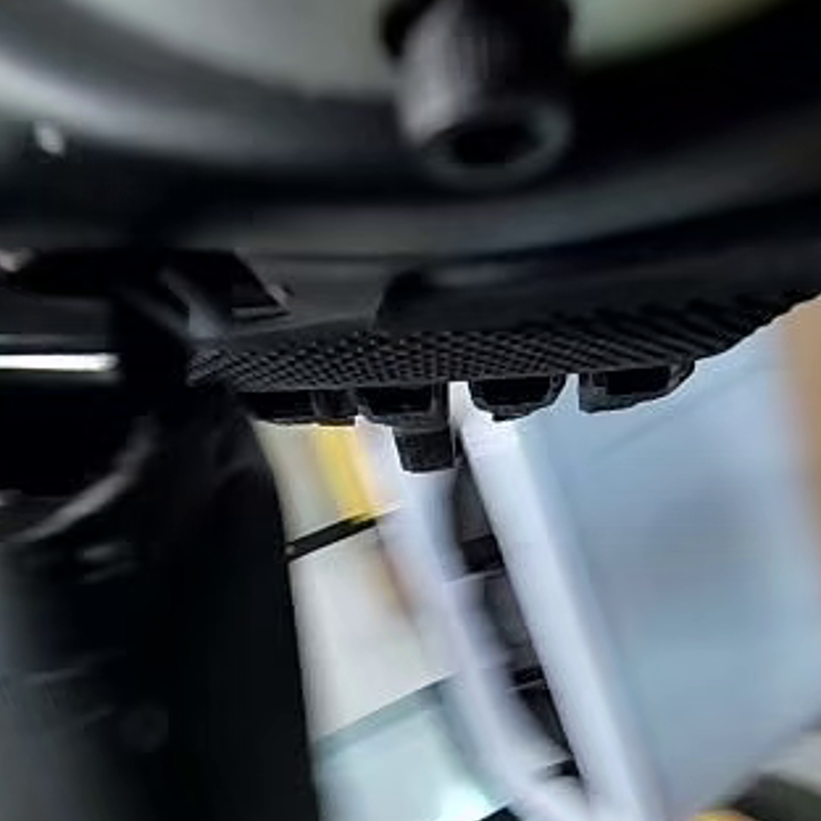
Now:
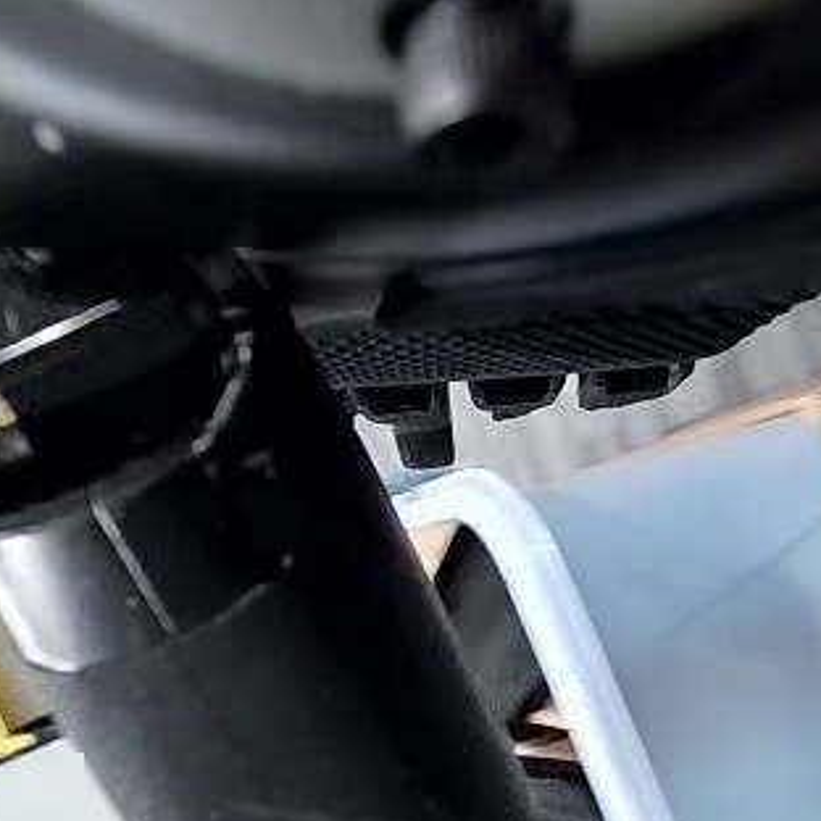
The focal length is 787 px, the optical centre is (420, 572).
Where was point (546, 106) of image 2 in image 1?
on the gripper
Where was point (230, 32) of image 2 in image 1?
on the gripper
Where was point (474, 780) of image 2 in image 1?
on the gripper
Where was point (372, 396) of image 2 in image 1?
on the gripper
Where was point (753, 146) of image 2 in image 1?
on the gripper
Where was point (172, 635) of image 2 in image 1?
on the gripper
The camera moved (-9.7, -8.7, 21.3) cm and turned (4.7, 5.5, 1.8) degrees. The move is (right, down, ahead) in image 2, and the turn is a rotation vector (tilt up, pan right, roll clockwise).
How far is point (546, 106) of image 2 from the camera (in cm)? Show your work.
Same point in image 1: it moves with the camera, so can't triangulate
Estimated depth ≈ 4.6 cm
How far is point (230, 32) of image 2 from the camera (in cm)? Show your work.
Same point in image 1: it moves with the camera, so can't triangulate
Estimated depth ≈ 4.4 cm
